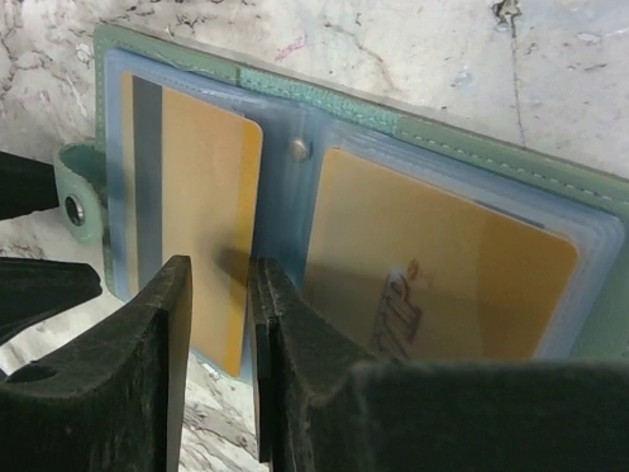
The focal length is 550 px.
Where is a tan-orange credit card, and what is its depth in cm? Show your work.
Pixel: (438, 277)
Edges: (312, 233), (546, 324)
Span in pixels = sqrt((546 - 312)^2 + (324 - 233)^2) = 251 px
Actual span: about 5.6 cm
Distance = focal length * actual span / span in pixels = 550 * 5.6 / 251 = 12.3 cm
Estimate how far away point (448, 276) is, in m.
0.122
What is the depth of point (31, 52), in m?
0.202
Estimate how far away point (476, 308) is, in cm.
12.1
